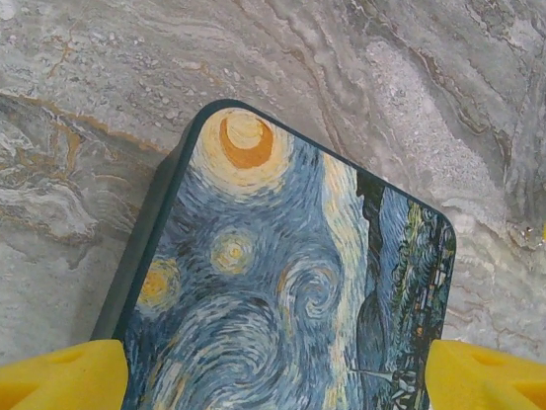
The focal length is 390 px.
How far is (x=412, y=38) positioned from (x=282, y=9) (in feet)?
0.362

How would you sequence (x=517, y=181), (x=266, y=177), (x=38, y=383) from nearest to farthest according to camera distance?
(x=38, y=383), (x=266, y=177), (x=517, y=181)

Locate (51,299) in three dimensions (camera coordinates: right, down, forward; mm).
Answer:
(-94, 40, 162)

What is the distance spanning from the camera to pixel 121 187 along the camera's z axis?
0.181 meters

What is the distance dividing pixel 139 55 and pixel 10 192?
88 mm

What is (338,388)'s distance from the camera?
0.446 ft

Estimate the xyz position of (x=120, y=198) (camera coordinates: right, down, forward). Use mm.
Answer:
(-71, -3, 181)

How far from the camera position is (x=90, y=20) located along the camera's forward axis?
0.184 metres

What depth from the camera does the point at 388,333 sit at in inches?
5.90

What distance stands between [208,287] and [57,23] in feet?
0.481

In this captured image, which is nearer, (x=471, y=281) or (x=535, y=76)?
(x=471, y=281)

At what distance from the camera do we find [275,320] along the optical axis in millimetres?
128

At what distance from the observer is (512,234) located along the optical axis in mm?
319

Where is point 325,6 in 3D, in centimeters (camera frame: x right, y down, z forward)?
(3.4, -12.9, 25.3)

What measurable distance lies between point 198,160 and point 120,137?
0.082 meters

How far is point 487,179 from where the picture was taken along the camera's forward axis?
0.311 m

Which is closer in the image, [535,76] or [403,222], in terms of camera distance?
[403,222]

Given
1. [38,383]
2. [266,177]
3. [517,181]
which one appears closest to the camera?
[38,383]

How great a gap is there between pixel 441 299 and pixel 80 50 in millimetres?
198

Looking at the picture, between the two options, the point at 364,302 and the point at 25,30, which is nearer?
the point at 364,302

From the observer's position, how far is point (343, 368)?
138 millimetres

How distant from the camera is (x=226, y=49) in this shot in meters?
0.216

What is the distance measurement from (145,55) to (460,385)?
191 mm
